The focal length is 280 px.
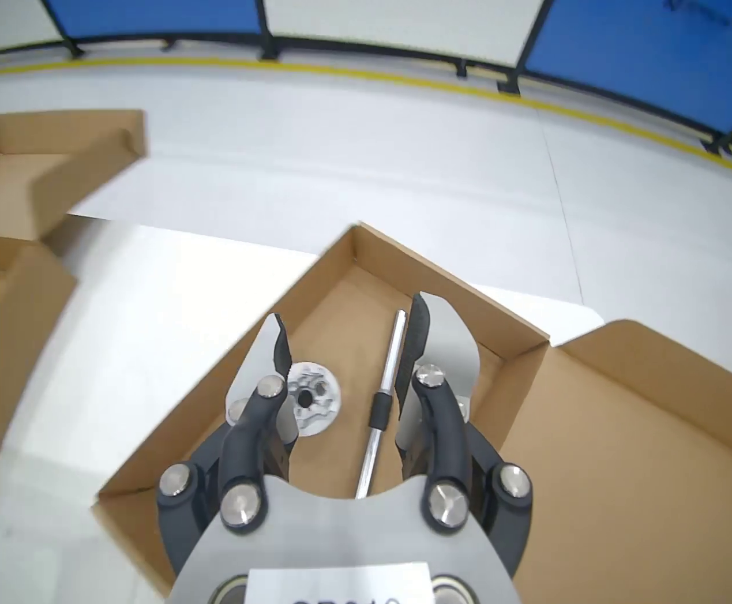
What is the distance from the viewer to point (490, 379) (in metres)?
0.27

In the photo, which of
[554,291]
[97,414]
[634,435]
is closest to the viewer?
[634,435]

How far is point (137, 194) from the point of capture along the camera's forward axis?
39.66 inches

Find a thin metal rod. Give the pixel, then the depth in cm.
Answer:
(386, 374), 26.4 cm

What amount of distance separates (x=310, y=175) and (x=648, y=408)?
1.12 m

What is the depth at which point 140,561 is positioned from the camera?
156 mm

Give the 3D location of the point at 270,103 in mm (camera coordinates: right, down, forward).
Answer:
(-453, -928, 1236)

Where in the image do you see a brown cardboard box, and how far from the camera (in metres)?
(337, 285), 0.305 metres

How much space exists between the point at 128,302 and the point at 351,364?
10.05 inches

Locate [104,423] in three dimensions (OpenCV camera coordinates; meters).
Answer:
(-0.246, 0.115, 0.243)

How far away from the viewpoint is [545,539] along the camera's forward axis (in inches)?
6.64

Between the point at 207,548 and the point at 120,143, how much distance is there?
1.501 ft

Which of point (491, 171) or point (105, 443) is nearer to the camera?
point (105, 443)

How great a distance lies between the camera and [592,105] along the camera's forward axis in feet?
4.37

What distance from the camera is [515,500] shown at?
6.6cm

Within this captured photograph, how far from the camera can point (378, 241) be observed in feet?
0.87

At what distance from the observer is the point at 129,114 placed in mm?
325

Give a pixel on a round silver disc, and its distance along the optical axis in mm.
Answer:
(312, 398), 211 mm

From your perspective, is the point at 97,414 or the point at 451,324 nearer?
the point at 451,324

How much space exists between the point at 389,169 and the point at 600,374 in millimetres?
1053
